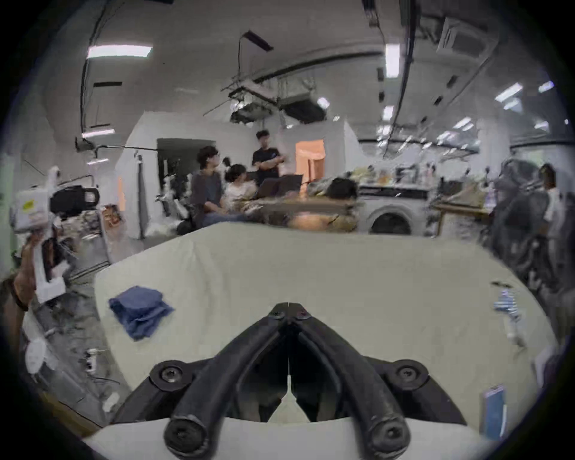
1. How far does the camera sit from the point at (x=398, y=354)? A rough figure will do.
From the viewpoint of this photo, the point at (x=398, y=354) is 0.23 m away.
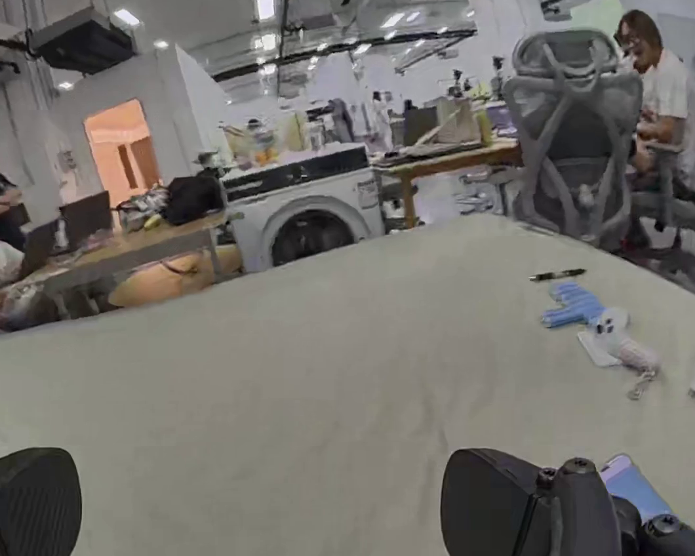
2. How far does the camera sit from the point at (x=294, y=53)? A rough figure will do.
From the viewpoint of this photo, the point at (x=294, y=53) is 6.95 m away.
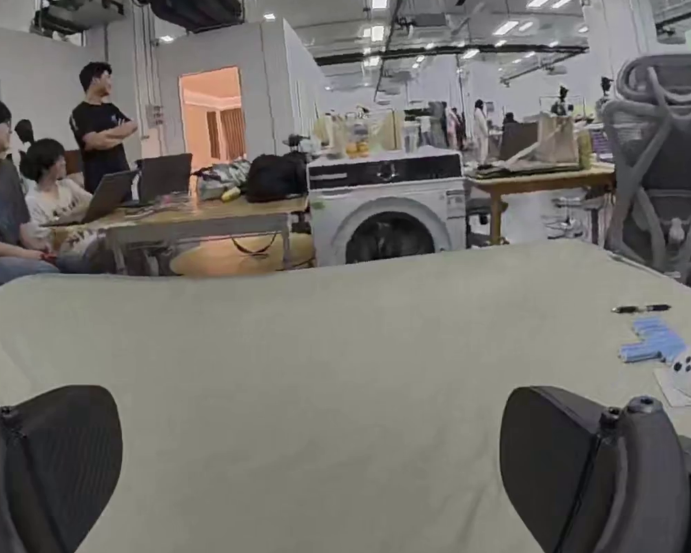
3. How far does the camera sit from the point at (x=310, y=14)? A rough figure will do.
From the viewpoint of this photo, the point at (x=310, y=14) is 6.73 m away.
